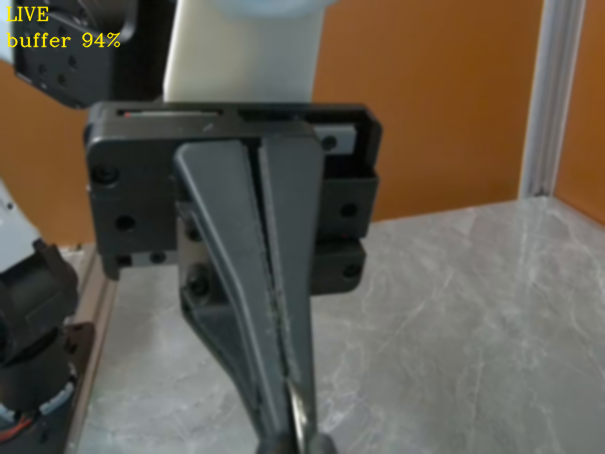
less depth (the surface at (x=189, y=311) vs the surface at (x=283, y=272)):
the surface at (x=283, y=272)
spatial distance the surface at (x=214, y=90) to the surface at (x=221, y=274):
3in
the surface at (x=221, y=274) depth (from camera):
5in
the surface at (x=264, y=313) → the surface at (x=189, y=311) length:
2in
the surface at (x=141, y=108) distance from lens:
6in
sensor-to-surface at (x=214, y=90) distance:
6in
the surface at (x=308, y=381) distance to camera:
4in
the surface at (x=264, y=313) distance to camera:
5in
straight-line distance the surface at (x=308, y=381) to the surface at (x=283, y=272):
1in
